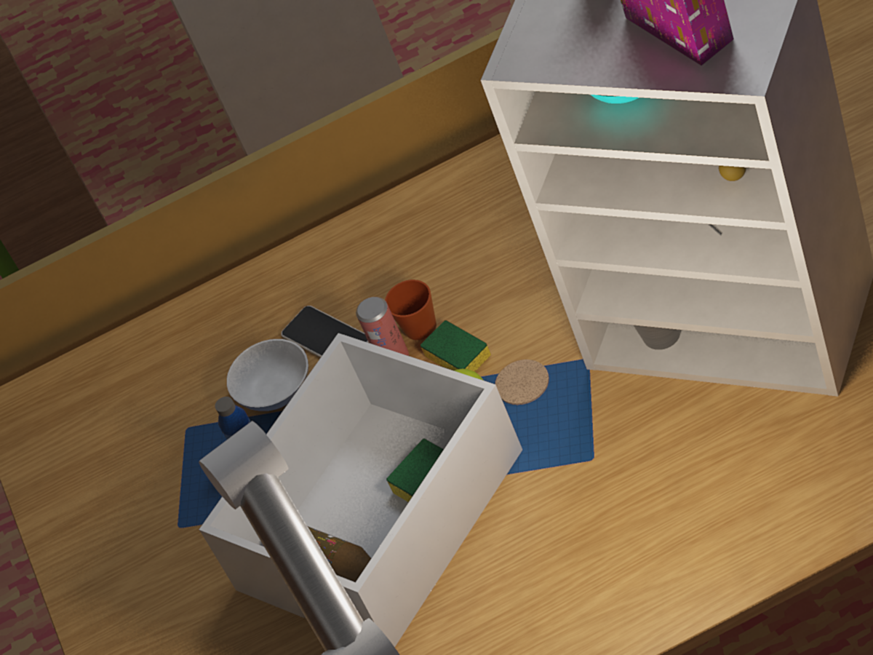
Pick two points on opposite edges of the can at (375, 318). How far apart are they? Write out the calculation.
Actual size ≈ 9.4 cm
Edges: (366, 298), (389, 349)
Size in pixels = √((389 - 366)² + (349 - 298)²) = 56 px
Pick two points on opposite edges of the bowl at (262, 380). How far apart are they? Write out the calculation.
Actual size ≈ 13.3 cm
Edges: (244, 406), (290, 341)
Size in pixels = √((290 - 244)² + (406 - 341)²) = 80 px
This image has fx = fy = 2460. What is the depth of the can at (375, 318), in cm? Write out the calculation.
Depth = focal length × actual size / size in pixels = 2460 × 9.4 / 56 = 412.9 cm
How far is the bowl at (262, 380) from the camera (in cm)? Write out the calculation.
Depth = focal length × actual size / size in pixels = 2460 × 13.3 / 80 = 409.0 cm
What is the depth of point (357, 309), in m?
3.974
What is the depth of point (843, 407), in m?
3.758
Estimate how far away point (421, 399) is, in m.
3.898
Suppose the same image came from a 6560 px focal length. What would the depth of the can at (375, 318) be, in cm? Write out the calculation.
Depth = focal length × actual size / size in pixels = 6560 × 9.4 / 56 = 1101.1 cm
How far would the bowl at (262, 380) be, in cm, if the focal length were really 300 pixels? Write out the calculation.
Depth = focal length × actual size / size in pixels = 300 × 13.3 / 80 = 49.9 cm
